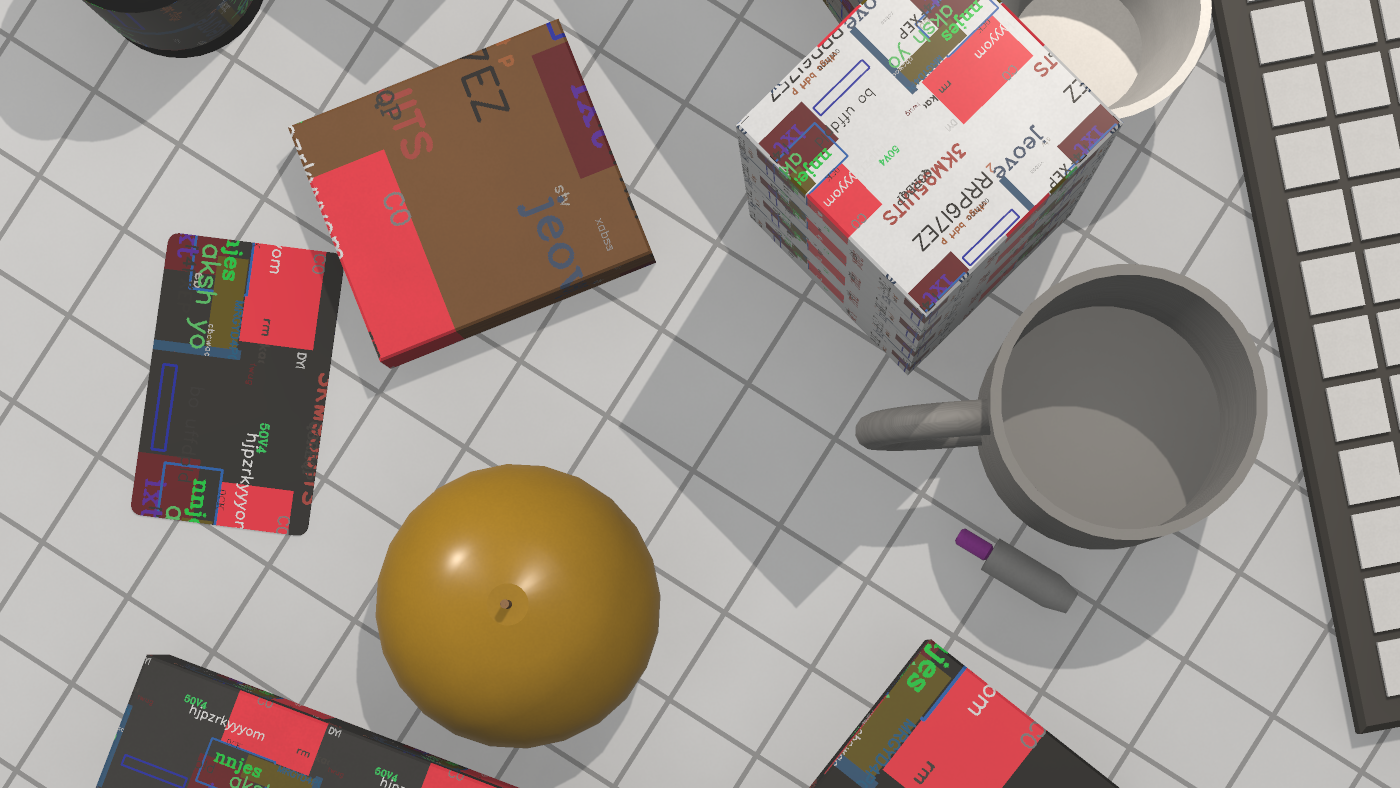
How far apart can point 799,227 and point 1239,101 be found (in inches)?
6.64

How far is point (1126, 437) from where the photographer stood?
1110 millimetres

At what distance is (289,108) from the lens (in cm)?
112.9

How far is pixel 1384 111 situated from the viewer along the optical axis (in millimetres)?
1104

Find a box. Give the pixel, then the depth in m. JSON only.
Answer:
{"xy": [920, 162], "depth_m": 0.924}

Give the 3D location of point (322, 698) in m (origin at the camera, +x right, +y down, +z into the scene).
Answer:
(-0.113, 0.091, 1.116)

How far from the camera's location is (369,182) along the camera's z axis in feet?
3.599

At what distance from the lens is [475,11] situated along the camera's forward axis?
3.704ft

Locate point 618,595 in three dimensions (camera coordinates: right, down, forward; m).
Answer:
(-0.023, 0.057, 1.051)

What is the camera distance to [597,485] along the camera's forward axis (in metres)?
1.118

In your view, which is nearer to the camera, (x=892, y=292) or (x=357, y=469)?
(x=892, y=292)

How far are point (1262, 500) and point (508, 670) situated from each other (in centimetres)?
23.6

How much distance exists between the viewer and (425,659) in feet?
3.442

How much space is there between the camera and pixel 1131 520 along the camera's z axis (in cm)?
110.8

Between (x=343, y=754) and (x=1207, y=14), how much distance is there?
0.324 meters

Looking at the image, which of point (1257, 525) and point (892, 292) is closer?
point (892, 292)

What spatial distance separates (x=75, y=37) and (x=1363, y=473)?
0.408 m

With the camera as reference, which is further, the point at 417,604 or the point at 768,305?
the point at 768,305
